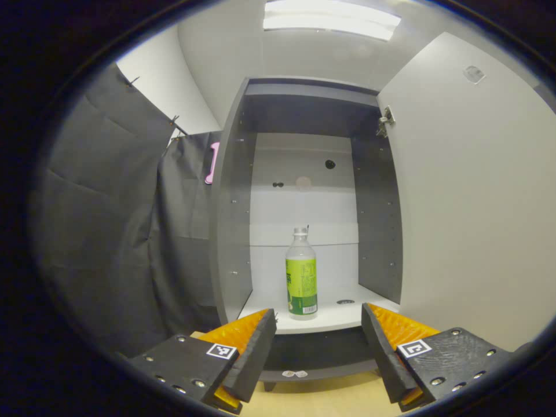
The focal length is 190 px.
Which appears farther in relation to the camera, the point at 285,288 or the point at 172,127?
the point at 172,127

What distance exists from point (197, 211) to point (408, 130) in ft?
3.395

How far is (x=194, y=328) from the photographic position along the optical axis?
0.755 meters

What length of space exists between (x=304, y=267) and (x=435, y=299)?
10.45 inches

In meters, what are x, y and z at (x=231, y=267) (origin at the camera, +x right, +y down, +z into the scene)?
(-0.101, 0.137, 0.355)

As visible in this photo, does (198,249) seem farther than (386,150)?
Yes

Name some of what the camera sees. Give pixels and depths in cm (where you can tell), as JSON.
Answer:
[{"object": "white shelf", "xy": [320, 319], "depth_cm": 32.5}, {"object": "grey cabinet", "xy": [226, 232], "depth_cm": 34.4}, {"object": "clear bottle", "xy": [302, 282]}]

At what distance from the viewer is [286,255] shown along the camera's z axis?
36.6 centimetres

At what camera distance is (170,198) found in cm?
98.2

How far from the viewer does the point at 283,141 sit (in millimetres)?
658

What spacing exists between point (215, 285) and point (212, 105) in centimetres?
298.1

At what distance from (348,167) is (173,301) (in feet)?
3.840

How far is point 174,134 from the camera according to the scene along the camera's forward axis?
3.977 feet

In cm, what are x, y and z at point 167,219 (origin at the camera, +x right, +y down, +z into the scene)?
(-65.5, 6.7, 93.3)

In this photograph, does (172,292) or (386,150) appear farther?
(172,292)

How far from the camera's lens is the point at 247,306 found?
420 millimetres

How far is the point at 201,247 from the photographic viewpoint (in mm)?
895

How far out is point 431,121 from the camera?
0.675 ft
